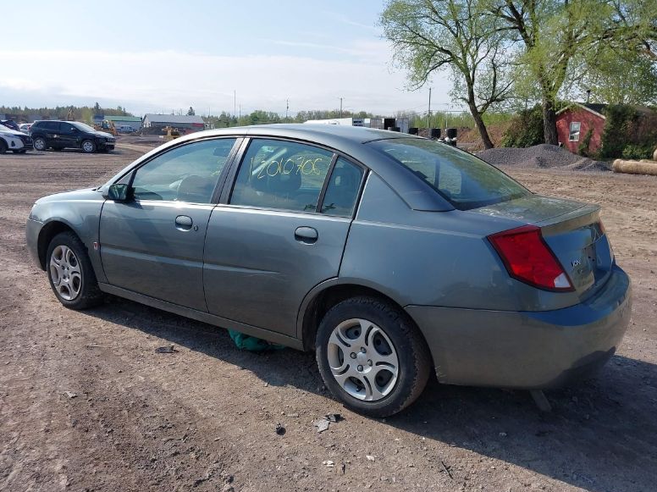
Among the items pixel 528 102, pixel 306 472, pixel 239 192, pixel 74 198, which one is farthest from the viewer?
pixel 528 102

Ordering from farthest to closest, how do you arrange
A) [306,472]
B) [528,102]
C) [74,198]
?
[528,102]
[74,198]
[306,472]

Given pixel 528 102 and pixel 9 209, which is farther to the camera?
pixel 528 102

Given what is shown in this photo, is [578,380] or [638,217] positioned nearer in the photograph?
[578,380]

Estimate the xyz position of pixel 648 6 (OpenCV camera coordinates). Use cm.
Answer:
(1517, -1134, 2862)

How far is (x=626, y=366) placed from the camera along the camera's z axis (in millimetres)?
4310

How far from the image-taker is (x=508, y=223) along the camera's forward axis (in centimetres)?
316

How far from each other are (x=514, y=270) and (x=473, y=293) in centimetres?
23

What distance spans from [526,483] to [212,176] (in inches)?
111

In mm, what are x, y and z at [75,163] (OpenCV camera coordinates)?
(-10220, -3319, 24456)

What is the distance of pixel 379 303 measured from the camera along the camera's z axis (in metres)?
3.36

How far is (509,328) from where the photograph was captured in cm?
303

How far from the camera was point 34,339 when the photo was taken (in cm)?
462

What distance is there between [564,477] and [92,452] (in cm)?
240

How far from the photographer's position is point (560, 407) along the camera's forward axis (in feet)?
12.1

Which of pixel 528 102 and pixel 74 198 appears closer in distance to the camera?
pixel 74 198

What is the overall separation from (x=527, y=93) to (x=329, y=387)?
33.5m

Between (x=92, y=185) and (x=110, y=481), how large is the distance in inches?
556

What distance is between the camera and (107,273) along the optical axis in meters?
4.90

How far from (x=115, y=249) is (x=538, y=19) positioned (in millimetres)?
33820

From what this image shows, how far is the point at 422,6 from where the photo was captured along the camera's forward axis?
3667 centimetres

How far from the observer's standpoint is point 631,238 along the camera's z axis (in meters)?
9.54

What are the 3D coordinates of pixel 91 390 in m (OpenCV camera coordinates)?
(-1.50, 0.92, 3.81)
